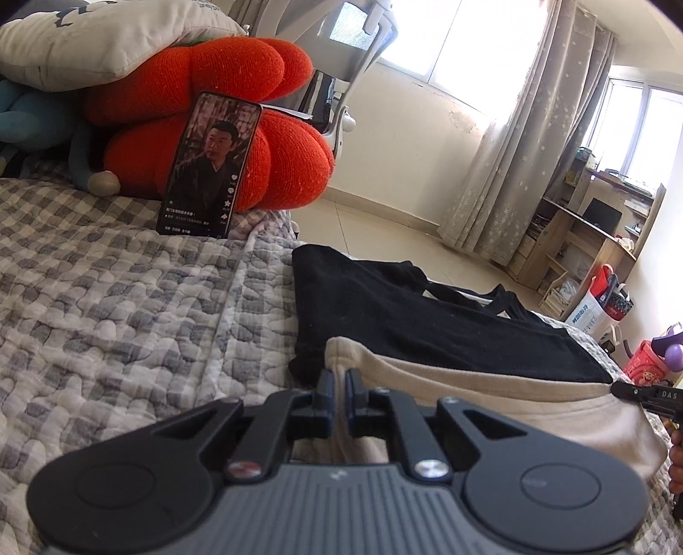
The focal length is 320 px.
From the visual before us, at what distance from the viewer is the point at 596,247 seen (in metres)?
1.705

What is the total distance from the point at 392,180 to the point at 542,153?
121.4 cm

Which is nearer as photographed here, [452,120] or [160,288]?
[160,288]

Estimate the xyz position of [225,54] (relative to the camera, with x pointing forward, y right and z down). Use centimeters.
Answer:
(27.8, -13.2, -29.2)

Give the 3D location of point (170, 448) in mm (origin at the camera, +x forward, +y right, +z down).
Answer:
(61, -39, 34)

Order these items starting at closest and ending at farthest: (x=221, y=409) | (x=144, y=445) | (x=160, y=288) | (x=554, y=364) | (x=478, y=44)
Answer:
(x=144, y=445) → (x=221, y=409) → (x=160, y=288) → (x=554, y=364) → (x=478, y=44)

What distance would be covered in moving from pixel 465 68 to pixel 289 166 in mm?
2243

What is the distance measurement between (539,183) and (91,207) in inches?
102.41

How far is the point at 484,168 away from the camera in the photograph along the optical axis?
187.9 centimetres

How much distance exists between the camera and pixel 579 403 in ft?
0.714

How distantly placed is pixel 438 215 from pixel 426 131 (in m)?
0.652

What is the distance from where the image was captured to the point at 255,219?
1.316ft

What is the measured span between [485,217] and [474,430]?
232.6 centimetres

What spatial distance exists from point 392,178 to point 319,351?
7.231 feet

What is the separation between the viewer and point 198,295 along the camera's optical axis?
0.227m

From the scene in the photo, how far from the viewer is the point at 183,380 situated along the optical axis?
15.8 cm

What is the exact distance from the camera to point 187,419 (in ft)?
0.254

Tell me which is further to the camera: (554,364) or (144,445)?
(554,364)

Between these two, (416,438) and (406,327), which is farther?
(406,327)

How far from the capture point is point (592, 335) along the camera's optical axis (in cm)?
143.8

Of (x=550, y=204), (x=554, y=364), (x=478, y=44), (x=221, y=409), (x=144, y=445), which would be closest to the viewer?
(x=144, y=445)

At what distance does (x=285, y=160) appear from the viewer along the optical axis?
1.163 feet

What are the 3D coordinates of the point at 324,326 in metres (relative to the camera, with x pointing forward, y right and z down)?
(0.188, -0.007, 0.015)
